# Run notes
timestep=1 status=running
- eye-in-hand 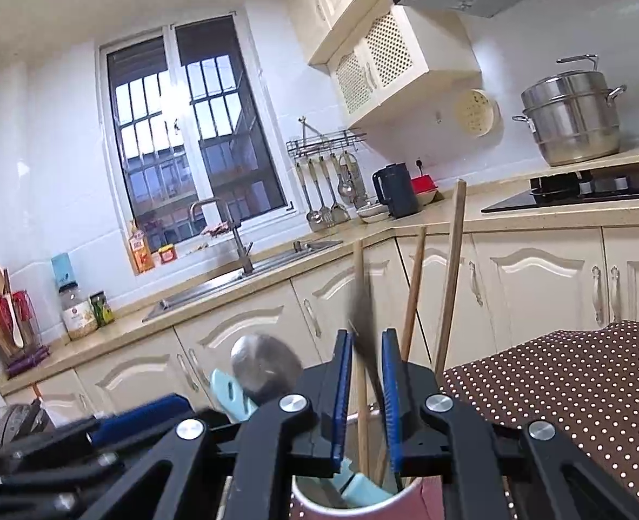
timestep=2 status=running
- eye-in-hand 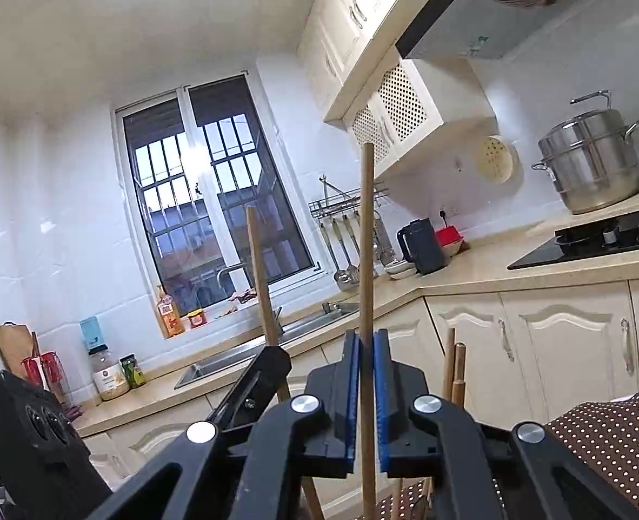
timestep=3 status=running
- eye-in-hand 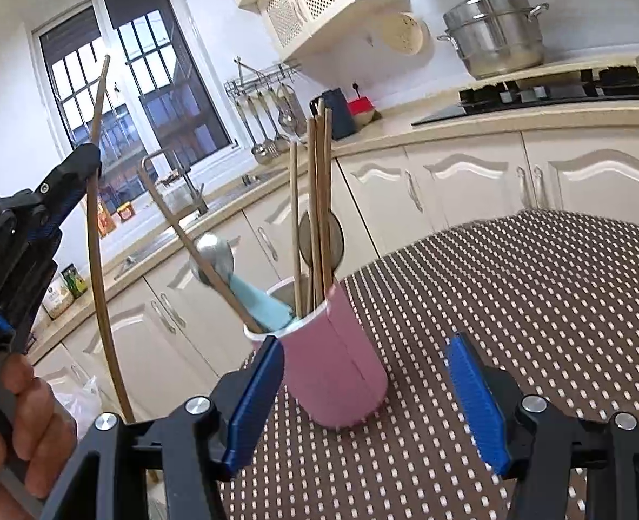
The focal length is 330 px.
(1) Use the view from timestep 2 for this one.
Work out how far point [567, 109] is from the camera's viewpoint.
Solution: ~0.860 m
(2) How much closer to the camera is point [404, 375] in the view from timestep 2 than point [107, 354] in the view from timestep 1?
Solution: 0.815 m
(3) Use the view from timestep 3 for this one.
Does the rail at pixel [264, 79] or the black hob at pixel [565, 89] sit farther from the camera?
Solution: the rail
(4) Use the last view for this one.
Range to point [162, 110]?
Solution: ~1.524 m
